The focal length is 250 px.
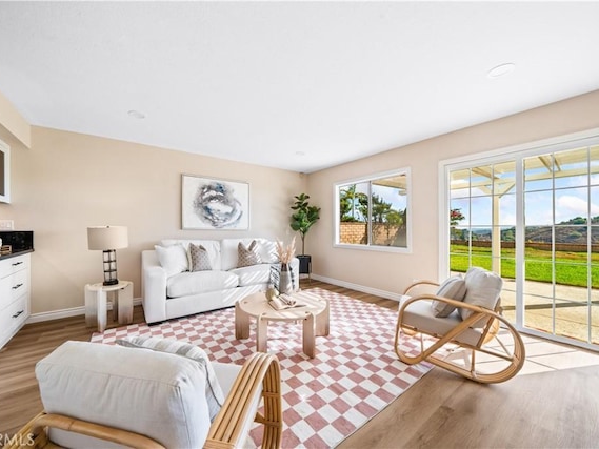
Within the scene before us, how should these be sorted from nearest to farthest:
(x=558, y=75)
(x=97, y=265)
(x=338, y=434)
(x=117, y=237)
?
(x=338, y=434)
(x=558, y=75)
(x=117, y=237)
(x=97, y=265)

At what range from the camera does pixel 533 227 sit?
9.23 feet

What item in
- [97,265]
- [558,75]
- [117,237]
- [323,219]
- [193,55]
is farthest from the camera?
[323,219]

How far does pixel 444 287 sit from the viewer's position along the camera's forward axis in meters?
2.22

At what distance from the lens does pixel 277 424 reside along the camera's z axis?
119 centimetres

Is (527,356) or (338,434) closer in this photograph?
(338,434)

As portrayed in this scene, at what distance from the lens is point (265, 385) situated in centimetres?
122

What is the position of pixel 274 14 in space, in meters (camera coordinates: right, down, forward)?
(-0.16, -1.25, 1.46)

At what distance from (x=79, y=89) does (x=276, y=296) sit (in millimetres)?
2682

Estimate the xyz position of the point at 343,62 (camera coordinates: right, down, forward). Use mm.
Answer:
(332, -1245, 1917)

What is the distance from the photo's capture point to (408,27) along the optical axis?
1605mm

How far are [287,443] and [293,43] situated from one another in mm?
2474

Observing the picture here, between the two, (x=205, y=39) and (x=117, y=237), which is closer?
(x=205, y=39)

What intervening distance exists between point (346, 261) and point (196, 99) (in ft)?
11.7

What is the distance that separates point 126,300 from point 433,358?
322 centimetres

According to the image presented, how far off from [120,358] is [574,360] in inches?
135

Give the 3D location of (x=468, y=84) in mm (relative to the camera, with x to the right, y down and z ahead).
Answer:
(1489, -1237, 2264)

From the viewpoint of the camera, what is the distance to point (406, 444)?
1385 millimetres

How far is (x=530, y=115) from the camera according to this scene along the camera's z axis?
9.11ft

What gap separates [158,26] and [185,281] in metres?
2.51

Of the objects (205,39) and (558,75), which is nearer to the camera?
(205,39)

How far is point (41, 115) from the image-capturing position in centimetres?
261

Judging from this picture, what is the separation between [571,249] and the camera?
2.62 meters
